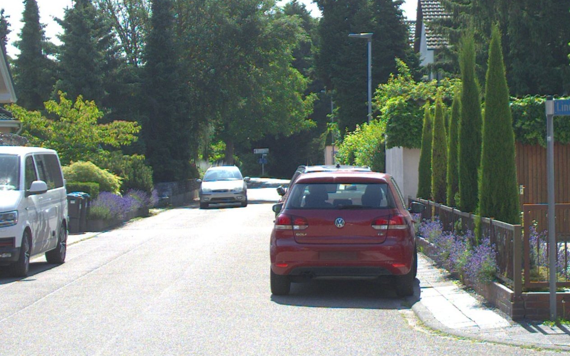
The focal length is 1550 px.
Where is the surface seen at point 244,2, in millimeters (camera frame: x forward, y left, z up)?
(68629, 1781, 7715)

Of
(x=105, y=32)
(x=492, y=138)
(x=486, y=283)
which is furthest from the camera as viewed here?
(x=105, y=32)

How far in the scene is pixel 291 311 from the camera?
16796 mm

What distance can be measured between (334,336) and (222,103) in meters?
55.4

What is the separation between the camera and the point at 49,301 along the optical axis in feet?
61.1

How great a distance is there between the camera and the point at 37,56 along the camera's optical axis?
201ft

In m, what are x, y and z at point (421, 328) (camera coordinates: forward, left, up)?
(15.37, -1.36, -1.48)

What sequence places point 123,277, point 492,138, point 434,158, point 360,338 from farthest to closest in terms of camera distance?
point 434,158, point 123,277, point 492,138, point 360,338

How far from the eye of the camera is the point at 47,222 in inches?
919

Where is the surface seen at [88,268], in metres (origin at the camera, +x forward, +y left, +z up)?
(24.54, 3.10, -1.42)

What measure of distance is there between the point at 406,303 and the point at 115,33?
1810 inches

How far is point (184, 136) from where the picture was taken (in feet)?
212

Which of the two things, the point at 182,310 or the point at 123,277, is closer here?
the point at 182,310

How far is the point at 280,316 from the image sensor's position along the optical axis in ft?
53.5

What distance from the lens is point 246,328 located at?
49.2ft

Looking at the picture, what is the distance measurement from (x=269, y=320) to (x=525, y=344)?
307 cm

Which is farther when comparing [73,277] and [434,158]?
[434,158]

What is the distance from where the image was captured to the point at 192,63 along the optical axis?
212ft

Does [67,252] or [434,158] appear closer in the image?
[67,252]

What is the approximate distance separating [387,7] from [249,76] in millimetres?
6925

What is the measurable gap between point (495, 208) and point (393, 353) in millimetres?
5304

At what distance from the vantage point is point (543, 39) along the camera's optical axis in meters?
54.2

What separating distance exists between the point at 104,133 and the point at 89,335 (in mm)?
35231
